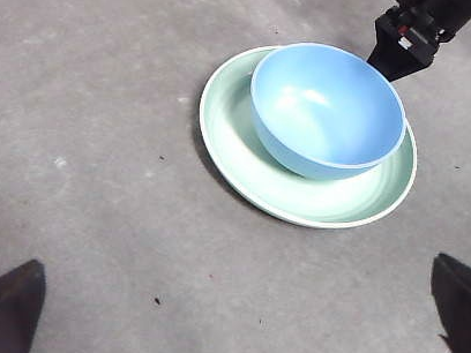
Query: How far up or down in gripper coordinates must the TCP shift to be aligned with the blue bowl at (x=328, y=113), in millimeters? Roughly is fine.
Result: 75 millimetres down
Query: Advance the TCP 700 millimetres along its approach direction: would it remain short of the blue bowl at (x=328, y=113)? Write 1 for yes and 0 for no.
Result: 0
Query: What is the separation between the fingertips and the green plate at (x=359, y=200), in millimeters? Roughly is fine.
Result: 354 millimetres
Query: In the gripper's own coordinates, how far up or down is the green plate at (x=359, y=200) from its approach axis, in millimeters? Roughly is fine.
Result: 135 millimetres down
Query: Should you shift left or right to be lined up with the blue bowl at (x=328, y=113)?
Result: right
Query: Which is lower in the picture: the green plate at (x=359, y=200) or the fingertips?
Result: the fingertips
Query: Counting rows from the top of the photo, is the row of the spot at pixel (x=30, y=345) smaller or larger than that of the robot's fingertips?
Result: larger
